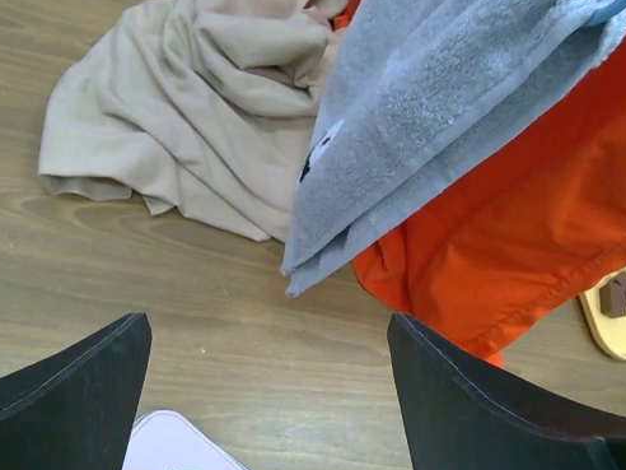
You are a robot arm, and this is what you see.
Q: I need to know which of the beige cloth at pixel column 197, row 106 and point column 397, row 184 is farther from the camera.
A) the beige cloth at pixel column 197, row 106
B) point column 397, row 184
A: A
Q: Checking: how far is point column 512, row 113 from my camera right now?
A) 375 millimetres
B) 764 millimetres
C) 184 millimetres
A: C
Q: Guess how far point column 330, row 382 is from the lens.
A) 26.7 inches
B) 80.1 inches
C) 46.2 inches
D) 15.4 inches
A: D
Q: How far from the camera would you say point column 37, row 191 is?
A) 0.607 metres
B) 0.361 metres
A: B
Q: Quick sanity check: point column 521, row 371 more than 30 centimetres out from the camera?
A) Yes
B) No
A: A
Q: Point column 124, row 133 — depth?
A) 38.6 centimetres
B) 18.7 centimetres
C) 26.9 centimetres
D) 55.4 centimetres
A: A
